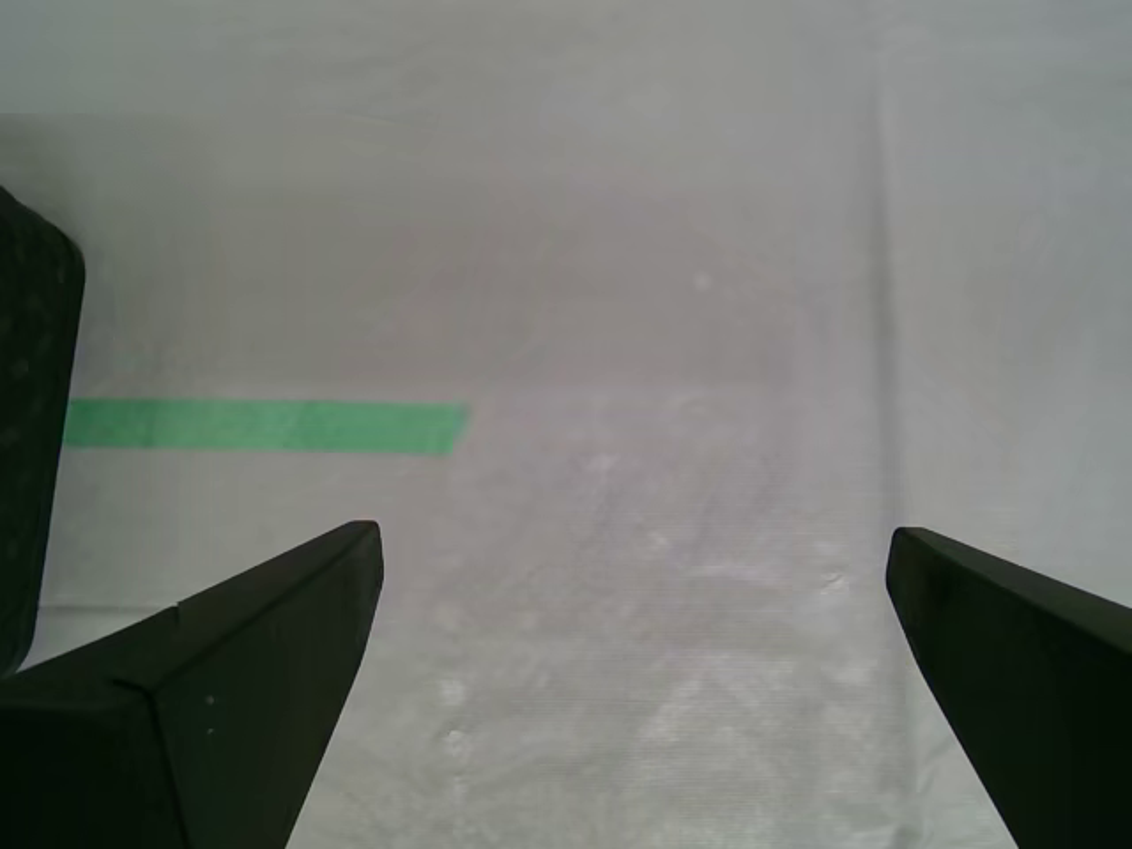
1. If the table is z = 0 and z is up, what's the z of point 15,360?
2.4 centimeters
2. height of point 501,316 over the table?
0.0 centimeters
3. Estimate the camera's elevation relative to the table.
25.8 centimeters
